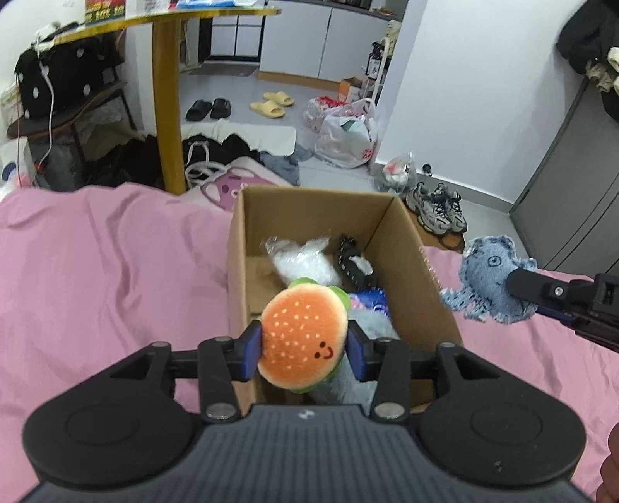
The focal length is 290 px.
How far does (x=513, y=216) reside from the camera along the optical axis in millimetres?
1335

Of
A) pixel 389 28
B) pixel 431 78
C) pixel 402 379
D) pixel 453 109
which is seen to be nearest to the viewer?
pixel 402 379

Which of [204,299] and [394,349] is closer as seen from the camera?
[394,349]

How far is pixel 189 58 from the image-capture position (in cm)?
210.1

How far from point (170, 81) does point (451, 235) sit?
117.4 centimetres

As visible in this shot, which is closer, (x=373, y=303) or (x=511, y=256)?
(x=511, y=256)

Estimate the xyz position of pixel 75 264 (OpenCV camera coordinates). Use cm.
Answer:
(-27.6, 0.6, 26.6)

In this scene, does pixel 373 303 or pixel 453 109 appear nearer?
pixel 373 303

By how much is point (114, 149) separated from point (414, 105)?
4.130ft

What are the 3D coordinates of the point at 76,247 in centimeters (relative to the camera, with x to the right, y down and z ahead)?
(-28.6, -1.5, 27.8)

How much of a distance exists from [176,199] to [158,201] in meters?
0.027

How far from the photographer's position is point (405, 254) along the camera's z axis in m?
0.259

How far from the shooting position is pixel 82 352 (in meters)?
0.211

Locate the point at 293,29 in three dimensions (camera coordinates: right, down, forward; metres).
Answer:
(-0.085, -1.733, 1.661)

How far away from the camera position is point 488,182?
1.265 metres

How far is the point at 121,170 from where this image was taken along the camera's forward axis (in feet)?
2.749

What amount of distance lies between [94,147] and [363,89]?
1.419 meters

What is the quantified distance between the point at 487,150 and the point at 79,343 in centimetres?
157.1

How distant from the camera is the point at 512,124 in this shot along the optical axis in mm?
986

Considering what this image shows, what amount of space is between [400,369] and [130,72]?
1.399 meters

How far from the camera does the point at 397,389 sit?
6.9 cm

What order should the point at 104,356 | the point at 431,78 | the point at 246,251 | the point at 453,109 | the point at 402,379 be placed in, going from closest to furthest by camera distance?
the point at 402,379 < the point at 104,356 < the point at 246,251 < the point at 431,78 < the point at 453,109

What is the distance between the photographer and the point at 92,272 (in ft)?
0.871
